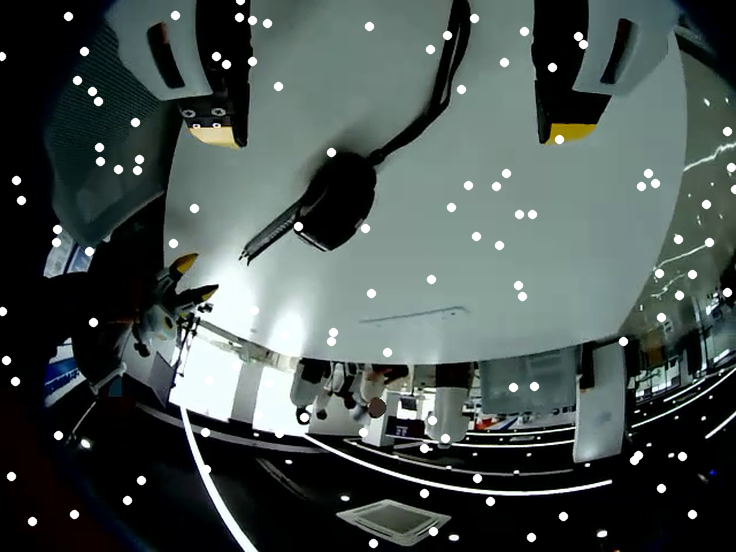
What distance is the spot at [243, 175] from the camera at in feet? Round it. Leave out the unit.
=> 1
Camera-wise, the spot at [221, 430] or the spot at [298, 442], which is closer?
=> spot at [221, 430]
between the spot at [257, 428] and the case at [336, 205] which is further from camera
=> spot at [257, 428]
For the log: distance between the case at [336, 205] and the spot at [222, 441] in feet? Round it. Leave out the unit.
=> 18
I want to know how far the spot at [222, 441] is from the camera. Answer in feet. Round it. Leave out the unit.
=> 10
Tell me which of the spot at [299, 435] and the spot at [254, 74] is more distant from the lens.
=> spot at [299, 435]
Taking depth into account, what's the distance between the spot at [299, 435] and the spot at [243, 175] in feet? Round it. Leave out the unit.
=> 22
